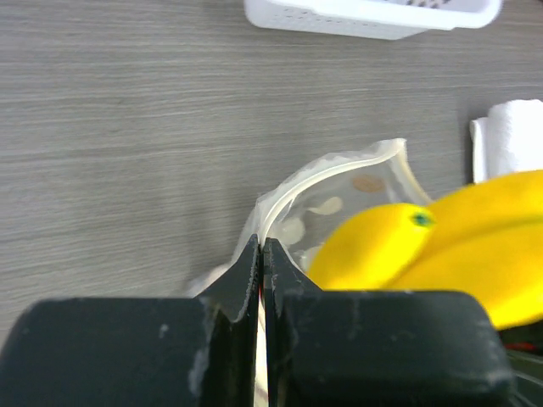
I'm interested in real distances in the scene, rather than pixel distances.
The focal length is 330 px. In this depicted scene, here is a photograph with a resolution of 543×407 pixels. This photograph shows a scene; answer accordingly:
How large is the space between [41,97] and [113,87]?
57mm

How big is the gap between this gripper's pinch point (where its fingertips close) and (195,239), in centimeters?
18.3

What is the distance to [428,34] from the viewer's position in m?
0.420

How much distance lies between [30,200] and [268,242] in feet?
0.797

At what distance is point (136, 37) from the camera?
1.012 feet

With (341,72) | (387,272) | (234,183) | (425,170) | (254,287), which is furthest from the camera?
(425,170)

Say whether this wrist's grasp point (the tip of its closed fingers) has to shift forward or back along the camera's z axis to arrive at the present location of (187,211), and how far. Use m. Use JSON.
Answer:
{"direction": "forward", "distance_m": 0.167}

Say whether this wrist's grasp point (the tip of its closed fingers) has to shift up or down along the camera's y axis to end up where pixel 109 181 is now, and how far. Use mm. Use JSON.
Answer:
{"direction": "up", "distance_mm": 39}

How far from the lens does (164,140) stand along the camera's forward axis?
0.312 meters

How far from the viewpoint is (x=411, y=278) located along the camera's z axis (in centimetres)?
14.2

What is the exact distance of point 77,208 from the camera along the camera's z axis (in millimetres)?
287

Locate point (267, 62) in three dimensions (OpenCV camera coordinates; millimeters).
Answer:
(-5, -150, 349)

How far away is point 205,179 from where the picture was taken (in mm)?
323

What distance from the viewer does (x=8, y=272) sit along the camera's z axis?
26.9cm

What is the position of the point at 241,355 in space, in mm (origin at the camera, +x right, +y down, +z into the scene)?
(-5, 24, 53)

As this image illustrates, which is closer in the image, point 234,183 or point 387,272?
point 387,272

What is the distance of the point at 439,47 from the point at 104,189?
1.415 ft

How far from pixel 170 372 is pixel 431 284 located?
0.131 meters

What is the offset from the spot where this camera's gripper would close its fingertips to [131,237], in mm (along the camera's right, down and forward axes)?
(-123, 11, 151)

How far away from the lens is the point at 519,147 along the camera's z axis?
381mm

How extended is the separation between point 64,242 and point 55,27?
187mm

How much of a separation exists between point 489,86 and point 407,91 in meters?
0.140

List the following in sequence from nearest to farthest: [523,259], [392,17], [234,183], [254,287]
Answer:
[254,287] < [523,259] < [392,17] < [234,183]

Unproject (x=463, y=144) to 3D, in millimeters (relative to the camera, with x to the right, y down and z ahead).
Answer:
(249, -79, 430)

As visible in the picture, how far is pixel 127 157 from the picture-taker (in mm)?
302

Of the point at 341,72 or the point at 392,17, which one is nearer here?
the point at 392,17

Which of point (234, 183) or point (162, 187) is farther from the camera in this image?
point (234, 183)
